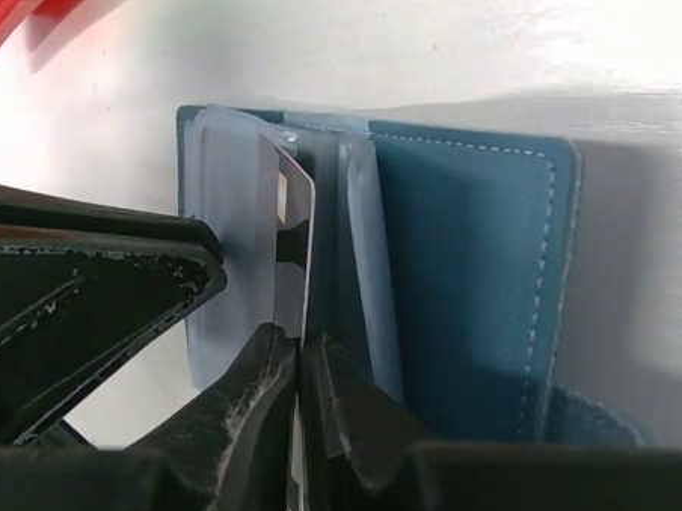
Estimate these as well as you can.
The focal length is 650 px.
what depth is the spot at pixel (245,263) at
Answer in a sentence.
From where the picture was taken, the spot at pixel (245,263) is about 18.7 centimetres away.
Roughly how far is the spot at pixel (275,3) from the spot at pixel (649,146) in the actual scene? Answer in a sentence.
distance from the spot at pixel (275,3) to the spot at pixel (649,146) is roughly 11.0 centimetres
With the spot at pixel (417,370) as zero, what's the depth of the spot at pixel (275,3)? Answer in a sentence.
The camera's distance to the spot at pixel (275,3) is greater than its distance to the spot at pixel (417,370) by 3.0 centimetres.
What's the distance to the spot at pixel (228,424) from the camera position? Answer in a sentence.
Judging by eye, the spot at pixel (228,424) is 8.5 centimetres from the camera.
